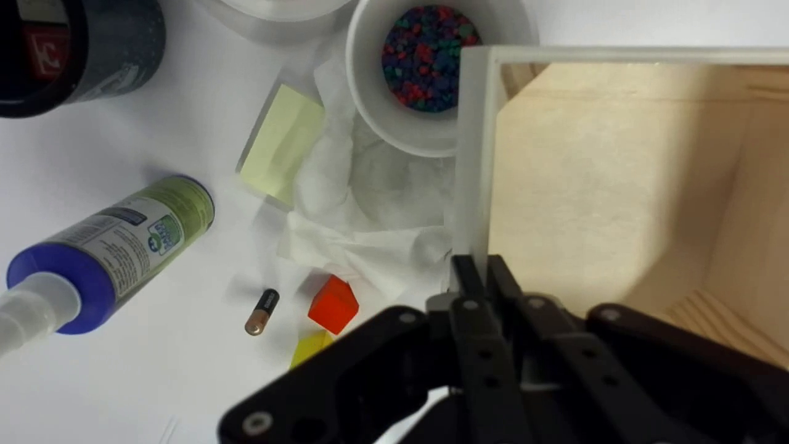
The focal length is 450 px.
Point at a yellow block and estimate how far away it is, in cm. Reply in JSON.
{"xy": [280, 143], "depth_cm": 31.6}
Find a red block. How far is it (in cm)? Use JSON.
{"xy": [335, 306], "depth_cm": 33.9}
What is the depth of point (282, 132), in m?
0.31
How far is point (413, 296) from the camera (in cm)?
37.2
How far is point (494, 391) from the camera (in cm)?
8.5
